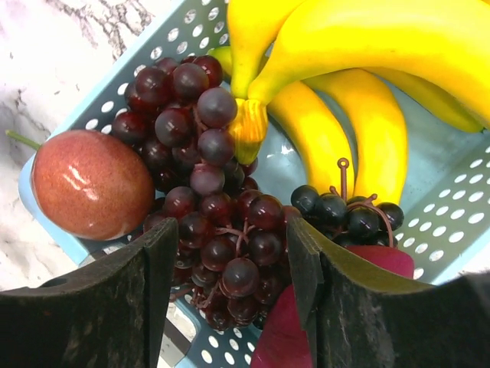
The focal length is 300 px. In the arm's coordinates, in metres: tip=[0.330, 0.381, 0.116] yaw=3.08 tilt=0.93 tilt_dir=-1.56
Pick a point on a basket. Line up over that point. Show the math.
Basket: at (445, 230)
Going straight down, the gripper lands at: (234, 221)
Gap right in the picture ≈ 0.123 m
Gap up in the picture ≈ -0.008 m
Picture right, in the arm's axes = (cos(yaw), sin(yaw)) = (cos(3.08), sin(3.08)) = (-0.998, 0.062)
Picture up, in the arm's axes = (-sin(yaw), cos(yaw)) = (-0.062, -0.998)
Move = gap right × picture right + gap up × picture up = 0.123 × (-0.998, 0.062) + (-0.008) × (-0.062, -0.998) = (-0.122, 0.016) m
New position = tip + move = (0.330, 0.381) + (-0.122, 0.016) = (0.208, 0.397) m
Distance to move = √((-0.122)² + 0.016²) = 0.123 m
Lined up before the move (within 0.02 m)? 0.123 ≥ 0.02, so no
